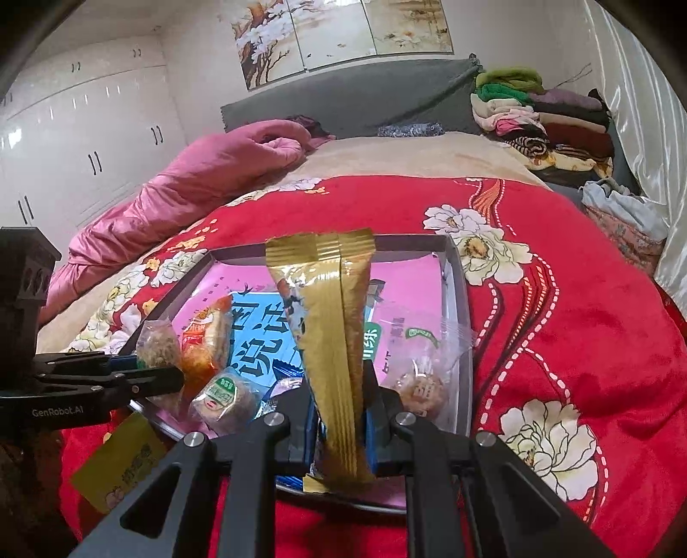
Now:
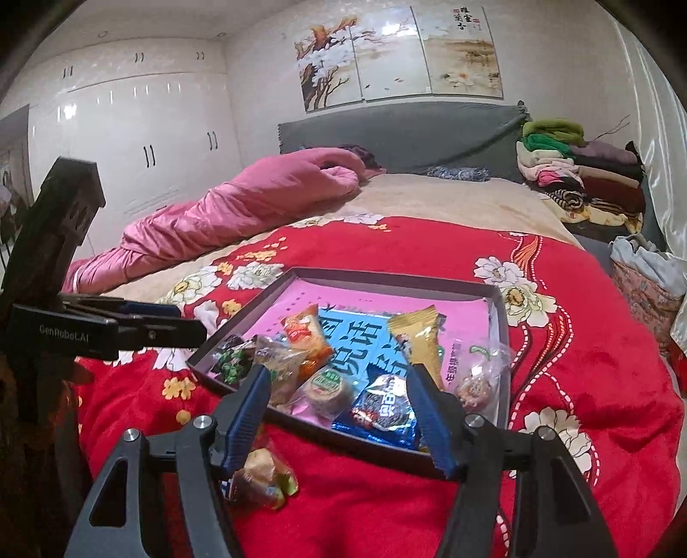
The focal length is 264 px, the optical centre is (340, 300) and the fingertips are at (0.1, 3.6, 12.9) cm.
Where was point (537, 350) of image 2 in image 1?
[512, 316]
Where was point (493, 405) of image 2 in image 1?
[449, 411]
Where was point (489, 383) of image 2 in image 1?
[441, 380]
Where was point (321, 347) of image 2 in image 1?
[218, 346]
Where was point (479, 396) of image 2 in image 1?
[429, 400]
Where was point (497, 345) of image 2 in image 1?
[455, 315]
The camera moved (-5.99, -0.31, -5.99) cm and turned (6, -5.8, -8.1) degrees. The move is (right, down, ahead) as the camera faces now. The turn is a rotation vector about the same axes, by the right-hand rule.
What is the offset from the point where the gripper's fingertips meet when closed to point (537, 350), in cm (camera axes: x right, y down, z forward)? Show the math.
Match in image 1: (512, 316)
Lens distortion: too large to triangulate
Estimated depth ~ 21.0 cm
Right of the camera ~ 20.0 cm
Down from the camera ~ 5.1 cm
From the fingertips = (right, down, depth) - fingertips = (20.0, 5.1, 21.0) - (0.1, 3.6, 12.9) = (19.9, 1.5, 8.1) cm
If I closed now, would that point be between the fingertips? no
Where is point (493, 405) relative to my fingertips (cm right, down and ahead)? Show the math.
Match in image 1: (449, 411)
Lens distortion: too large to triangulate
Estimated depth ~ 16.6 cm
Right of the camera ~ 11.7 cm
Down from the camera ~ 8.1 cm
From the fingertips = (right, down, depth) - fingertips = (11.7, 8.1, 16.6) - (0.1, 3.6, 12.9) = (11.6, 4.5, 3.7) cm
If I closed now, would that point be between the fingertips? no
